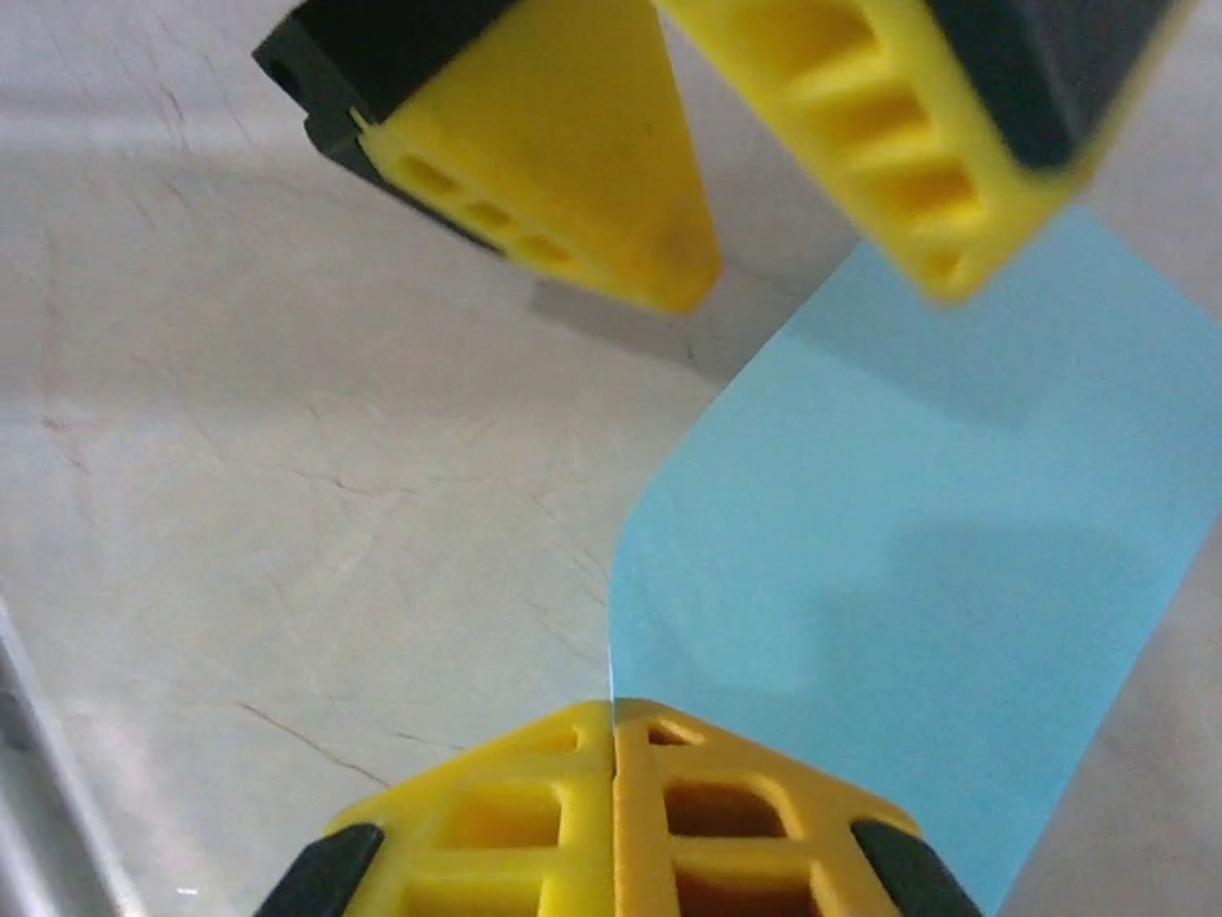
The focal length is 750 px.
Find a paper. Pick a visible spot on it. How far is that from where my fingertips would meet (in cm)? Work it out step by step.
Where the fingertips would meet: pixel (614, 744), depth ≈ 9.3 cm
Paper: pixel (902, 568), depth ≈ 16.1 cm
Forward = object depth - fingertip depth = 16.1 - 9.3 = 6.8 cm
Right of the fingertips ≈ 6.3 cm
Down from the fingertips ≈ -1.2 cm
Distance = sqrt(forward^2 + right^2 + down^2) = sqrt(6.8^2 + 6.3^2 + (-1.2)^2) = 9.3 cm
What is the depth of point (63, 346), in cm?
16.5
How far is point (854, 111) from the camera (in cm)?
6.7
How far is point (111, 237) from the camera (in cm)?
17.8
